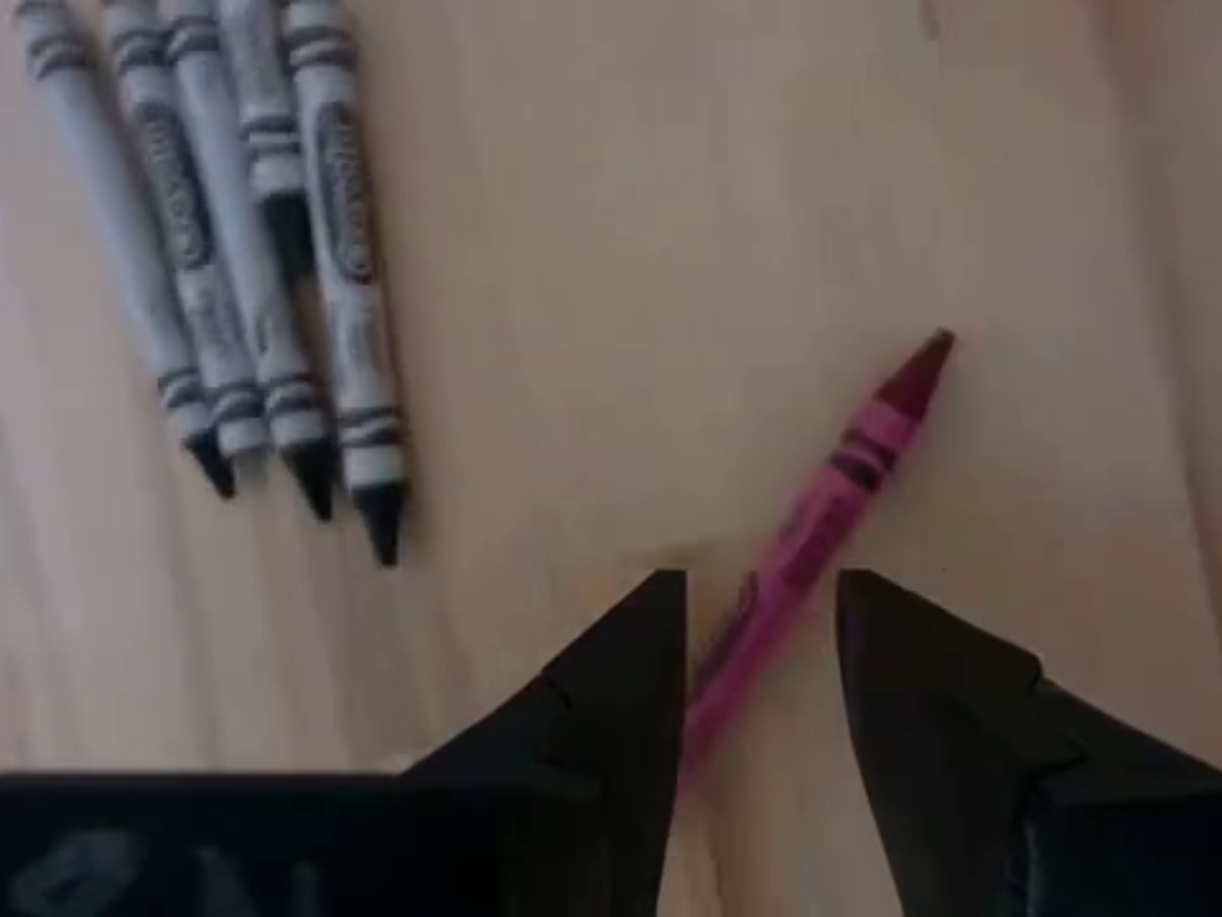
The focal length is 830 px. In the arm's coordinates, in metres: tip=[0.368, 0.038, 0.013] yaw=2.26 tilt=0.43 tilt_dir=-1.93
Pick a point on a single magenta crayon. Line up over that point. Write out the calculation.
Single magenta crayon: at (805, 531)
Where the gripper would land: (788, 600)
Gap right in the picture ≈ 0.002 m
Gap up in the picture ≈ 0.010 m
Picture right, in the arm's axes = (cos(yaw), sin(yaw)) = (cos(2.26), sin(2.26)) = (-0.636, 0.772)
Picture up, in the arm's axes = (-sin(yaw), cos(yaw)) = (-0.772, -0.636)
Move = gap right × picture right + gap up × picture up = 0.002 × (-0.636, 0.772) + 0.010 × (-0.772, -0.636) = (-0.009, -0.005) m
Goal = tip + move = (0.368, 0.038) + (-0.009, -0.005) = (0.359, 0.033) m
Length of the move = √((-0.009)² + (-0.005)²) = 0.010 m
Lined up before the move (within 0.02 m)? 0.010 < 0.02, so yes
